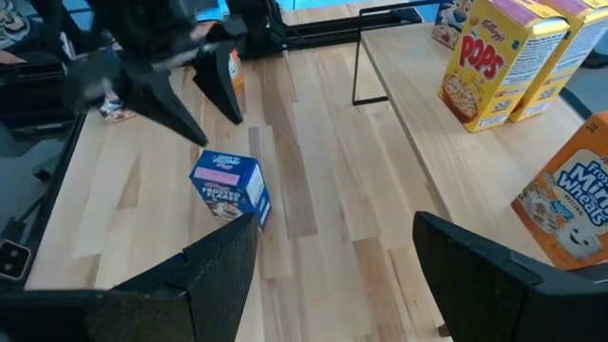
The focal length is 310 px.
(1) After spinning the image half a turn, is the orange-red cereal box @ [560, 205] on the right-hand side?
A) yes
B) no
Solution: B
(2) If you faced the camera, which of your ears, right or left, would be farther from the orange-red cereal box @ [560, 205]?
A) left
B) right
Solution: B
